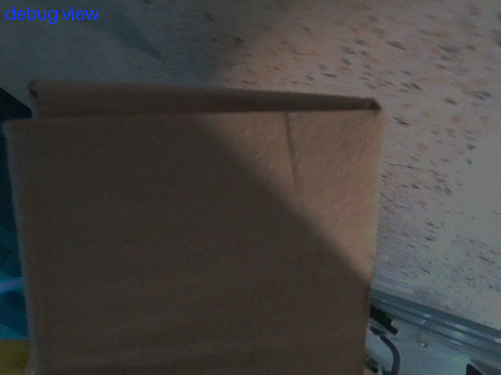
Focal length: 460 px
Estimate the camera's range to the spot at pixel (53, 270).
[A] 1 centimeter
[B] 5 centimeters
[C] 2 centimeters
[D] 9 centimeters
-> [B] 5 centimeters
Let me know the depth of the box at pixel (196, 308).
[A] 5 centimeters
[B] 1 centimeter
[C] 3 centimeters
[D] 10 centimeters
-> [A] 5 centimeters
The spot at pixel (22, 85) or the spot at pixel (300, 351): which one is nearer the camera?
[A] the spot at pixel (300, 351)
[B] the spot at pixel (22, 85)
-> [A] the spot at pixel (300, 351)
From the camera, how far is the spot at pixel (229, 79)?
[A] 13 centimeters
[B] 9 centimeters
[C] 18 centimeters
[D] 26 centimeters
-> [C] 18 centimeters
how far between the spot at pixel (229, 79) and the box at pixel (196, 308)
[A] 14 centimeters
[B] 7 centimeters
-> [A] 14 centimeters
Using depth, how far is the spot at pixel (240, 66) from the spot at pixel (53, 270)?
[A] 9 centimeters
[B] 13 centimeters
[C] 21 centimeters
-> [B] 13 centimeters
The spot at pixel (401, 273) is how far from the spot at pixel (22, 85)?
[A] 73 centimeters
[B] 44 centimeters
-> [B] 44 centimeters
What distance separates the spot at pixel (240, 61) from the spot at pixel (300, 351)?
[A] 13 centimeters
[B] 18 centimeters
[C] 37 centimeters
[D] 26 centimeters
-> [A] 13 centimeters
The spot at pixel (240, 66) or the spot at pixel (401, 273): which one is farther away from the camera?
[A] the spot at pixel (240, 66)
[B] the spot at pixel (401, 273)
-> [B] the spot at pixel (401, 273)
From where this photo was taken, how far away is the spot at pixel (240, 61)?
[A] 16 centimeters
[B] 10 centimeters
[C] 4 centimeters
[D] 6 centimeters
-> [A] 16 centimeters
